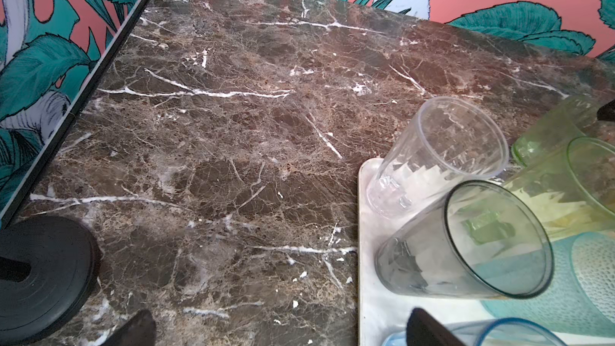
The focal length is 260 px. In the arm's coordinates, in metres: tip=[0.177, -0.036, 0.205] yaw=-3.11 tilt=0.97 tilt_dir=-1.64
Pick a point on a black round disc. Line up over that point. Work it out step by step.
Black round disc: at (10, 313)
Going straight down, the gripper lands at: (250, 324)
Error right in the picture ≈ -0.220 m
Error up in the picture ≈ 0.008 m
Picture right, in the arm's axes = (cos(yaw), sin(yaw)) = (cos(-3.11), sin(-3.11)) = (-1.000, -0.032)
Picture up, in the arm's axes = (-sin(yaw), cos(yaw)) = (0.032, -1.000)
Move = error right × picture right + error up × picture up = -0.220 × (-1.000, -0.032) + 0.008 × (0.032, -1.000) = (0.220, -0.001) m
Goal = tip + move = (0.177, -0.036) + (0.220, -0.001) = (0.397, -0.037) m
Distance to move = √(0.220² + (-0.001)²) = 0.220 m
Lined up before the move (within 0.02 m)? 0.220 ≥ 0.02, so no
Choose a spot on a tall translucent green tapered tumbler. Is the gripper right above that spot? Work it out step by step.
Tall translucent green tapered tumbler: at (574, 176)
Going straight down, the gripper lands at: (250, 324)
Error right in the picture ≈ 0.269 m
Error up in the picture ≈ 0.106 m
Picture right, in the arm's axes = (cos(yaw), sin(yaw)) = (cos(-3.11), sin(-3.11)) = (-1.000, -0.032)
Picture up, in the arm's axes = (-sin(yaw), cos(yaw)) = (0.032, -1.000)
Move = error right × picture right + error up × picture up = 0.269 × (-1.000, -0.032) + 0.106 × (0.032, -1.000) = (-0.266, -0.115) m
Goal = tip + move = (0.177, -0.036) + (-0.266, -0.115) = (-0.089, -0.151) m
Distance to move = √((-0.266)² + (-0.115)²) = 0.290 m
Lined up (within 0.02 m)? 0.290 ≥ 0.02, so no
